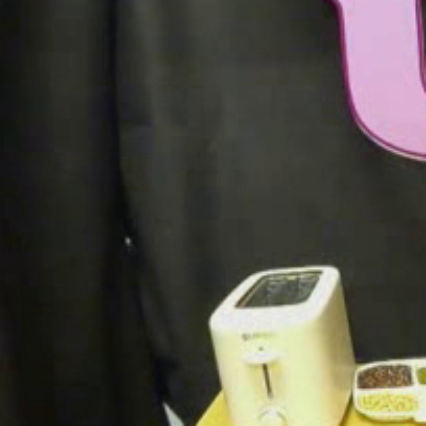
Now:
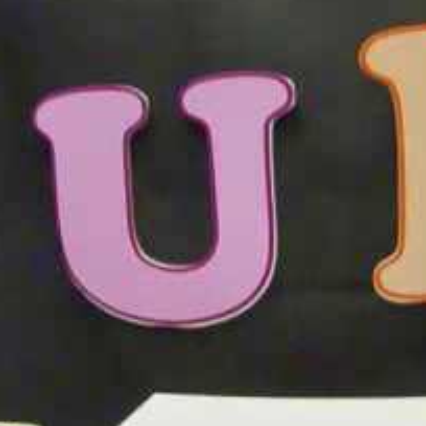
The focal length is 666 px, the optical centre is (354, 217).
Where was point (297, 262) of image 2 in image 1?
out of view
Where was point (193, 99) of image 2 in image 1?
out of view
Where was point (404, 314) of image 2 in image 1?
out of view
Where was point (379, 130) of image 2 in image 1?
out of view
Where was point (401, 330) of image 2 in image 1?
out of view
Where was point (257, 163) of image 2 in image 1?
out of view
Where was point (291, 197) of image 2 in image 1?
out of view
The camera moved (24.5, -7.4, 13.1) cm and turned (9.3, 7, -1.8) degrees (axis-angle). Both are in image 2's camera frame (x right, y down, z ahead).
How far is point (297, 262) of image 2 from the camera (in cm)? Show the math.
Same point in image 1: out of view, so can't triangulate
Depth by eye ≈ 70.5 cm
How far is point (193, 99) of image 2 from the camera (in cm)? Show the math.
Same point in image 1: out of view, so can't triangulate
Depth by eye ≈ 70.3 cm
